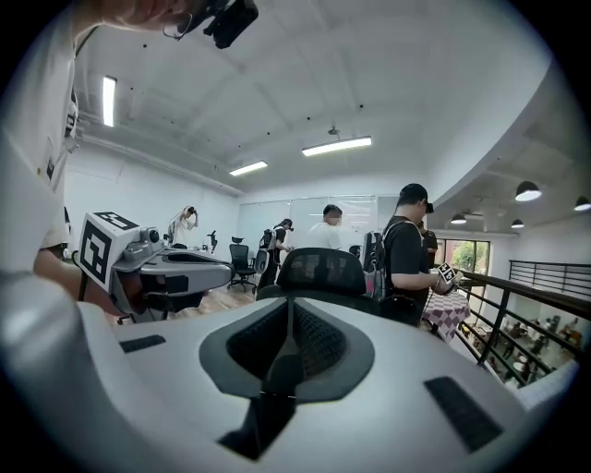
Depth of point column 203, row 232 from the viewer (cm)? Roughly is fine. Write numbers in words.
four hundred twenty centimetres

What distance is point column 177, row 136 from the camera at (cm)? Roughly is fine. Write numbers in words.
two hundred eighty-nine centimetres

How far does the camera sit from point column 293, row 174 (cm)? Roughly is fine. Write numbers in words.
four hundred twenty-six centimetres

Q: distance between point column 203, row 232 and point column 177, row 136 (cm)? Roughly is fine. Write numbers in words.
three hundred ten centimetres

What's the depth to point column 322, row 266 (cm)? Roughly is fine. Write numbers in words.
fifty-eight centimetres

Less than 460 centimetres between the lens and point column 217, row 114? (yes/no)
yes

